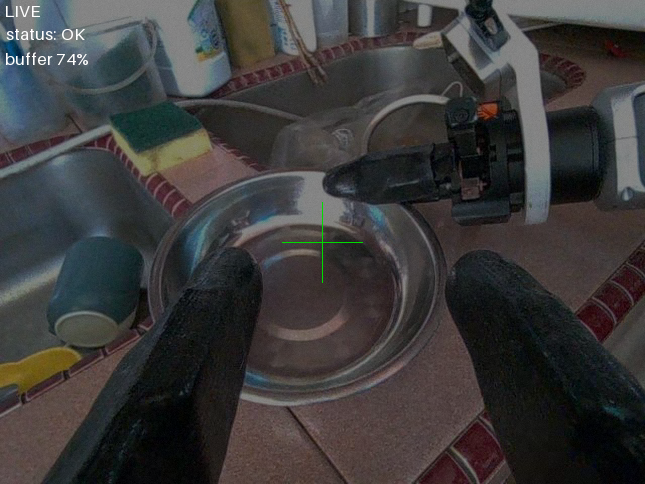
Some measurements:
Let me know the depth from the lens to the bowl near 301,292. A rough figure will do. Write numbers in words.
Twenty-three centimetres
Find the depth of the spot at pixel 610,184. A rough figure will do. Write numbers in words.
Eighteen centimetres
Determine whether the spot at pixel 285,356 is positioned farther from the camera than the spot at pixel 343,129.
No
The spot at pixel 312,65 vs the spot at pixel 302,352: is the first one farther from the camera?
Yes
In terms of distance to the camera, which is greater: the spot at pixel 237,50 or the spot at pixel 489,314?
The spot at pixel 237,50
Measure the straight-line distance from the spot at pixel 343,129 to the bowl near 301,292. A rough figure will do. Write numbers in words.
Forty-two centimetres
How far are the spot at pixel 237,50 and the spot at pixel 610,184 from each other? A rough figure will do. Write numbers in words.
Fifty-two centimetres
